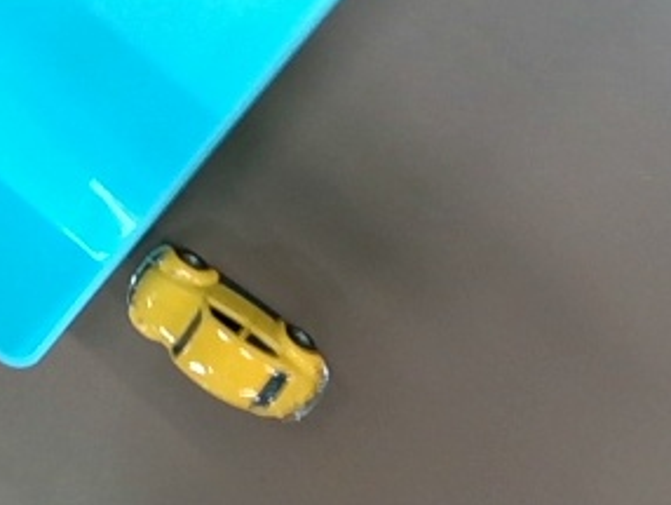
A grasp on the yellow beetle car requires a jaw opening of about 2 inches.
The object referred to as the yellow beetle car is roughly 4 inches long.
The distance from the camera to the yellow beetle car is 17 inches.
